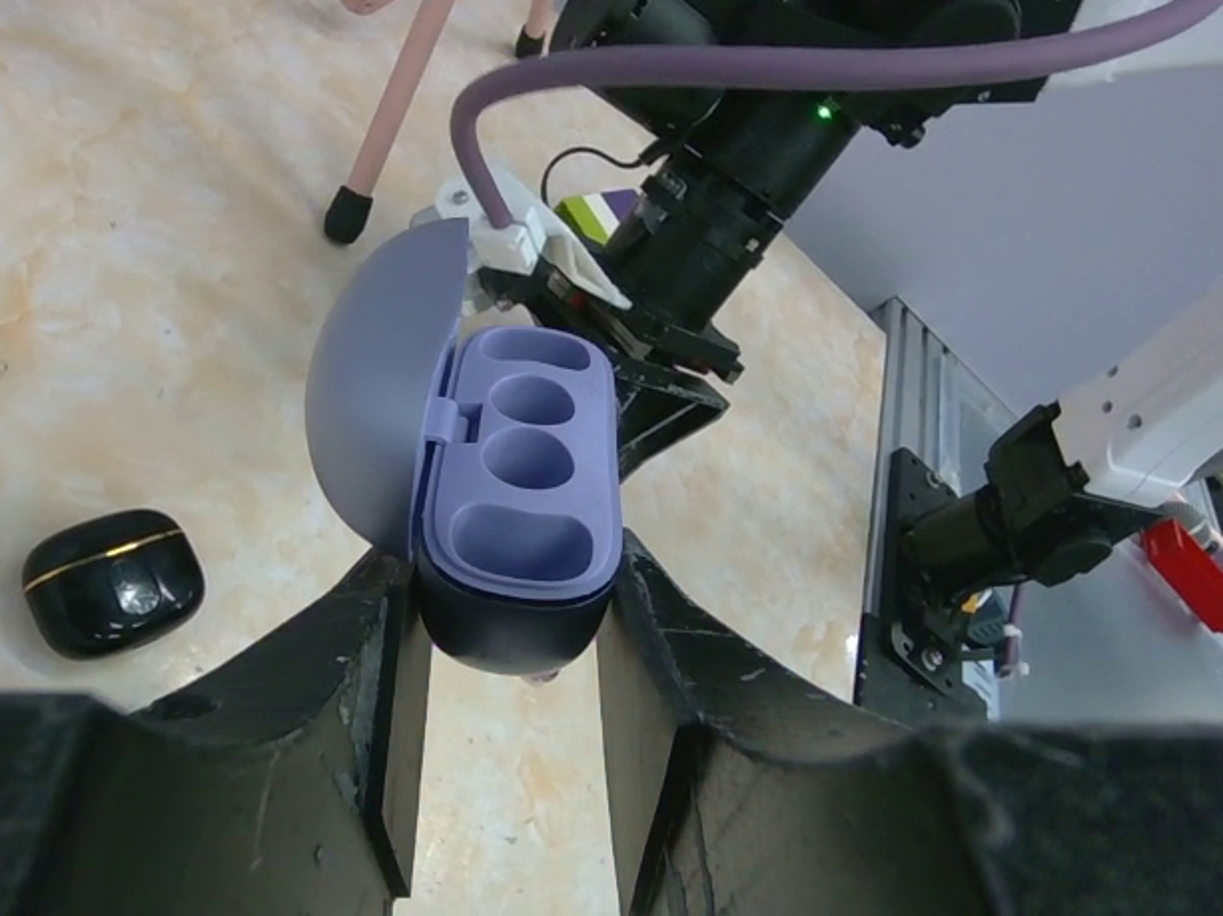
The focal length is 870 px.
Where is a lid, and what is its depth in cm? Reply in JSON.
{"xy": [388, 332], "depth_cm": 12.1}
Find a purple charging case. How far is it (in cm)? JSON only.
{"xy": [457, 432], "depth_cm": 12.5}
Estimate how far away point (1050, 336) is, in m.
0.80
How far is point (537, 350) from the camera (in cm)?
14.4
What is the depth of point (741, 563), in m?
0.50
